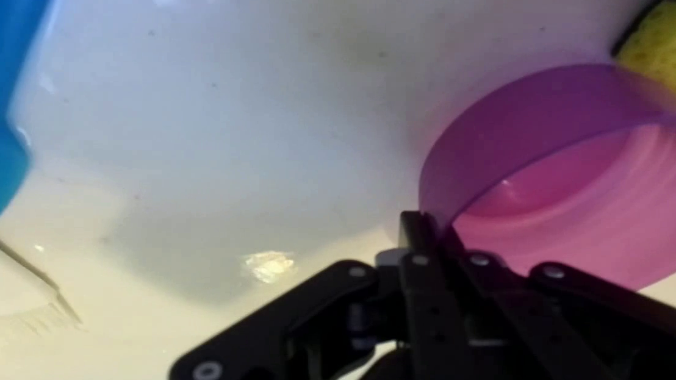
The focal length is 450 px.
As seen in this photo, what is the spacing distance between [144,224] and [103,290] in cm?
5.4

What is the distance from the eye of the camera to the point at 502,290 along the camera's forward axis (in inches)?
4.15

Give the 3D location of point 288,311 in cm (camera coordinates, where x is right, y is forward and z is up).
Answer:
(-1.1, 10.3, -2.8)

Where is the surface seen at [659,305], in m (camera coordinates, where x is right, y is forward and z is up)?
(0.077, 0.106, -0.028)

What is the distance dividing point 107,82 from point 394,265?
107 millimetres

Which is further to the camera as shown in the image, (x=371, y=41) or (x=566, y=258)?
(x=566, y=258)

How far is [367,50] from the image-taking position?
14.6cm

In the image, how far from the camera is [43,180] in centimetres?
16.7

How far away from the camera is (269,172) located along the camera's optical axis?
17.7cm

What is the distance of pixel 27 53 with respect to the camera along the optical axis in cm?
13.5

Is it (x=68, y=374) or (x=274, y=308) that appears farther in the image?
(x=68, y=374)

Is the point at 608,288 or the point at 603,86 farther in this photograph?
the point at 603,86

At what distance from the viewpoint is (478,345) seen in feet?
0.314

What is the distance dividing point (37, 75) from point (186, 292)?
12.2cm

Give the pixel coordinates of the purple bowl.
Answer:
(575, 175)

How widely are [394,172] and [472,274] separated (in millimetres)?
72

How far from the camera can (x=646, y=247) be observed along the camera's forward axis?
0.582ft

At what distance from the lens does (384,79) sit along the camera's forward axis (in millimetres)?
154
